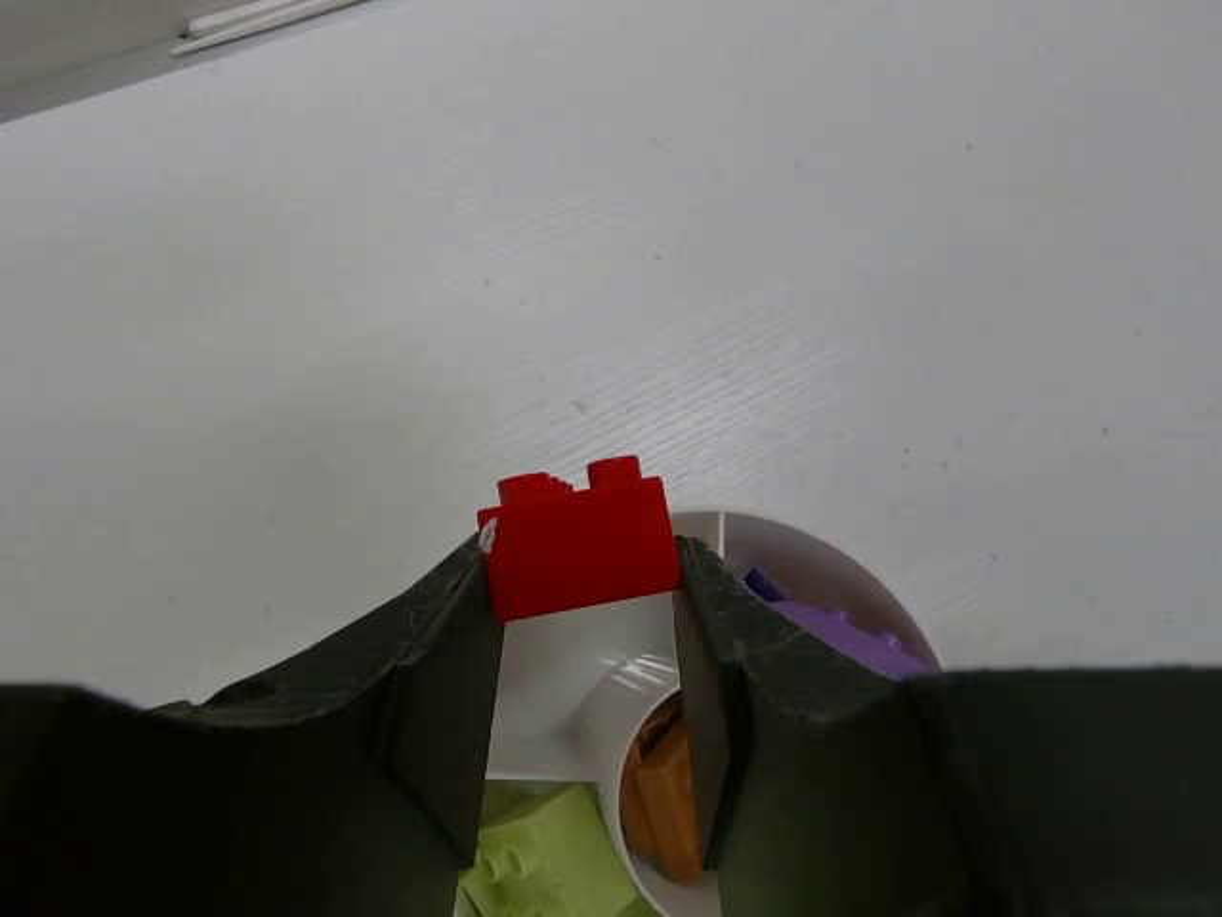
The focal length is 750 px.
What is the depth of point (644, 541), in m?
0.12
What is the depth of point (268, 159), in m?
0.32
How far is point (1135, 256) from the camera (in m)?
0.37
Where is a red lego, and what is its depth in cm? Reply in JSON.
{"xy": [579, 539], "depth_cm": 12.4}
